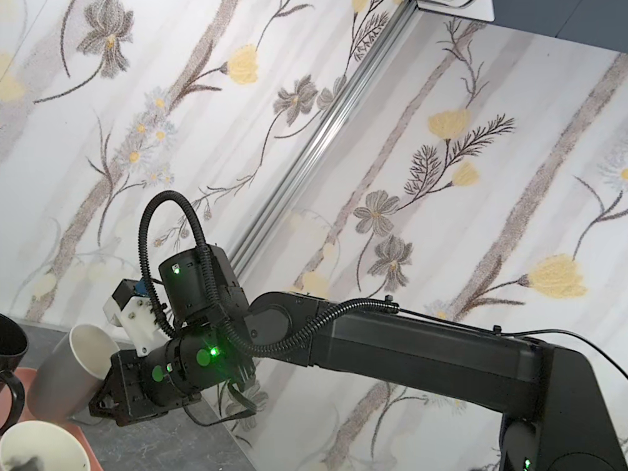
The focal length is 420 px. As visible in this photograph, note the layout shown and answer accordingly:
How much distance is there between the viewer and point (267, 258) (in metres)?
0.997

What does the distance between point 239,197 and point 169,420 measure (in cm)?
47.1

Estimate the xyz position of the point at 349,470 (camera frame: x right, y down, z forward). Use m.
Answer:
(0.059, 0.406, 0.779)

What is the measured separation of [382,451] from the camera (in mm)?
770

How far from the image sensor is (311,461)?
81.0 cm

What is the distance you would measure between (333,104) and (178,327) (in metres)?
0.754

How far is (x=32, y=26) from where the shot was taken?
20.34 inches

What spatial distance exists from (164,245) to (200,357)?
516 mm

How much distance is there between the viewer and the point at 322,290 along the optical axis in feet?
2.993

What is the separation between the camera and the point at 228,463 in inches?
27.91

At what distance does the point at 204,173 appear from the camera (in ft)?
2.784

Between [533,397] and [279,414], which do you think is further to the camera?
[279,414]

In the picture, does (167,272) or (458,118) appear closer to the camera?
(167,272)

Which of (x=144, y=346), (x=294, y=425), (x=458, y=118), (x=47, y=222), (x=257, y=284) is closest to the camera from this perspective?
(x=144, y=346)

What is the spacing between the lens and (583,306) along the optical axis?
2.397ft

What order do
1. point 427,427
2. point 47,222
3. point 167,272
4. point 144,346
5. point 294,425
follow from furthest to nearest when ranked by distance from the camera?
point 294,425 → point 427,427 → point 47,222 → point 144,346 → point 167,272

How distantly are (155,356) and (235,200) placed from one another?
0.571 metres

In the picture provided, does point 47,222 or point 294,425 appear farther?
point 294,425

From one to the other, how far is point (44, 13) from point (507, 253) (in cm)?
80.9

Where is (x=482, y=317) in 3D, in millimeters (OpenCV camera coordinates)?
(283, 135, 781)

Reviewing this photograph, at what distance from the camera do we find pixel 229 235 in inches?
38.79

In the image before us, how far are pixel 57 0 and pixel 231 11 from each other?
0.972ft

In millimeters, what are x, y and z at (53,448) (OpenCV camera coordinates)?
(-244, 187, 352)
